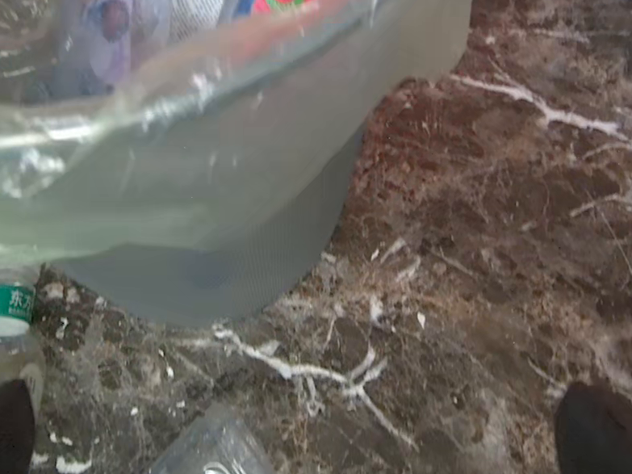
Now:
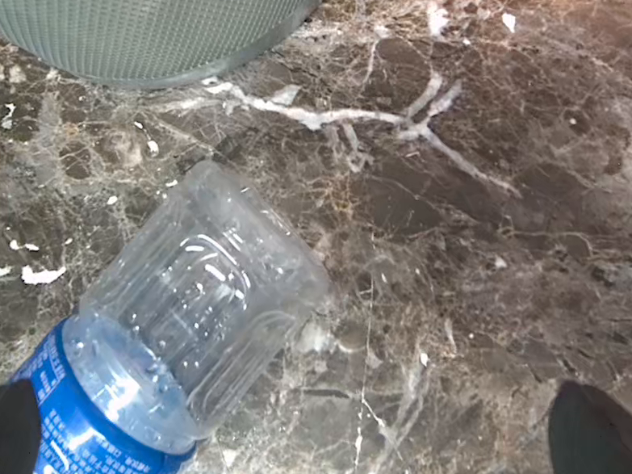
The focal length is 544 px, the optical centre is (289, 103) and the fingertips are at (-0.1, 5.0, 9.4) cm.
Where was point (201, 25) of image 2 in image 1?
[224, 297]
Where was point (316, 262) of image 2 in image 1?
out of view
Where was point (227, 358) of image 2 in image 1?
out of view
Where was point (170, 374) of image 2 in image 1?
out of view
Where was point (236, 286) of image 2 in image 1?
out of view
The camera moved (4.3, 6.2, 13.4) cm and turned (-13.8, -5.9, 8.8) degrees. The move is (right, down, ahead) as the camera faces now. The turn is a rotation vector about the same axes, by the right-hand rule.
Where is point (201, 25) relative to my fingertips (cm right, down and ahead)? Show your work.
Match in image 1: (224, 297)
Lens distortion: small, but non-square pixels can throw off triangulation
Depth by eye ~ 21.6 cm
Right of the camera ~ -3.5 cm
Down from the camera ~ -2.9 cm
Offset = (right, down, depth) - fingertips = (-3.5, -2.9, 21.6) - (-0.1, 5.0, 9.4) = (-3.4, -7.9, 12.2) cm
Between the fingers? no
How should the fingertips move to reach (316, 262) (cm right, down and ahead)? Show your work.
Match in image 1: out of view, so can't triangulate
Depth by eye ~ 18.9 cm
Right of the camera ~ 0.9 cm
Down from the camera ~ 5.2 cm
Offset = (right, down, depth) - fingertips = (0.9, 5.2, 18.9) - (-0.1, 5.0, 9.4) = (1.0, 0.2, 9.5) cm
Between the fingers? no
